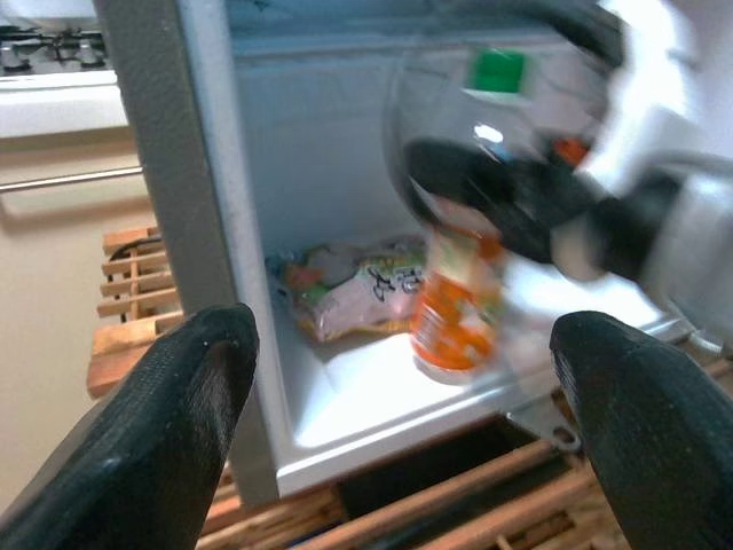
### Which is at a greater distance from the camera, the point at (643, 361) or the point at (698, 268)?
the point at (698, 268)

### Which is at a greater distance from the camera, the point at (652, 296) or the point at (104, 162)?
the point at (104, 162)

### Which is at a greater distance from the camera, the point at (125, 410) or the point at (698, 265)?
the point at (698, 265)

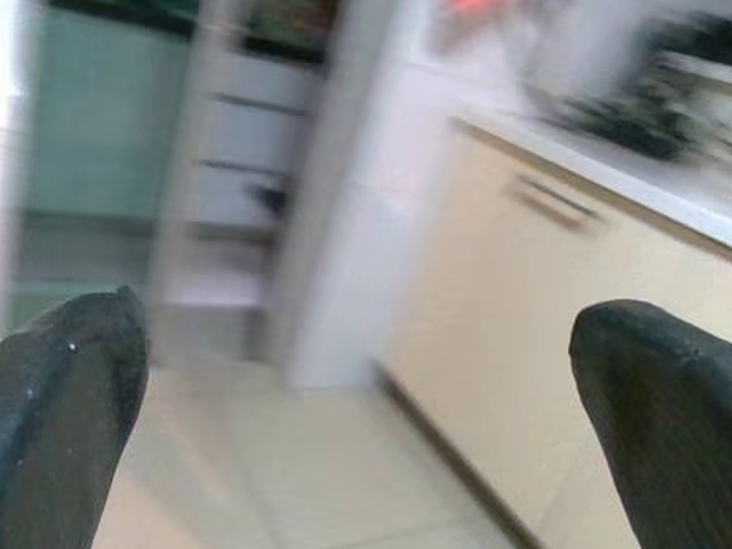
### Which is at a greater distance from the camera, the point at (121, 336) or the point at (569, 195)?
the point at (569, 195)

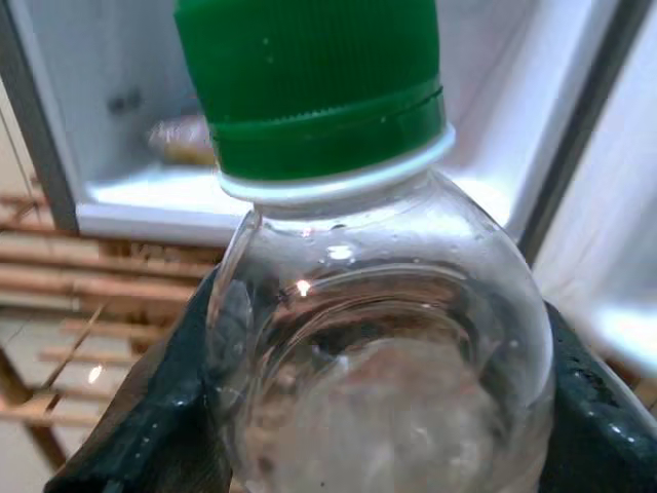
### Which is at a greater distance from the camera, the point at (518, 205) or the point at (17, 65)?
the point at (518, 205)

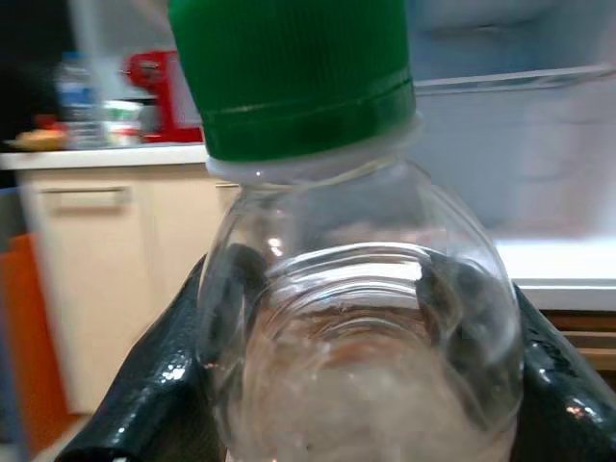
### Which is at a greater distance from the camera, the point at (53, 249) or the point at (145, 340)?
the point at (53, 249)

